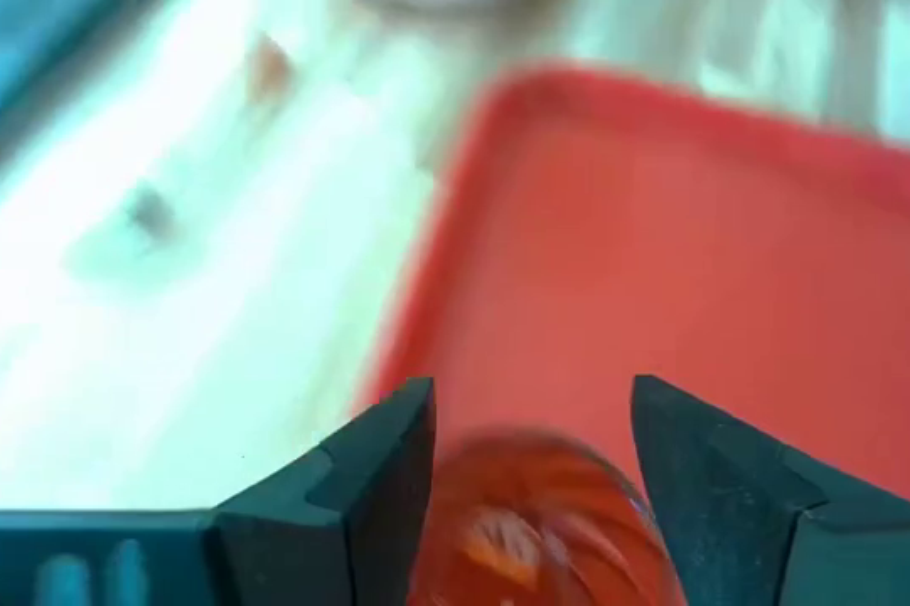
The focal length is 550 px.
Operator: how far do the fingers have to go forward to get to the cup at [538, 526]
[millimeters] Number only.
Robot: 118
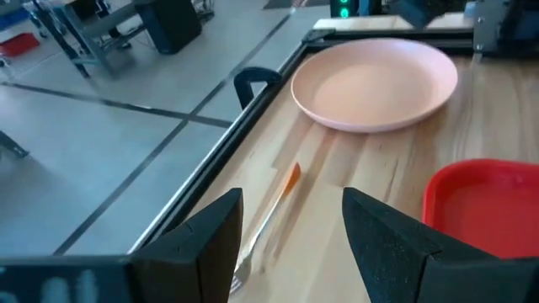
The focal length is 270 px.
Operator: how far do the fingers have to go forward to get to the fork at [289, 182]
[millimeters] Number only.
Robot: 222
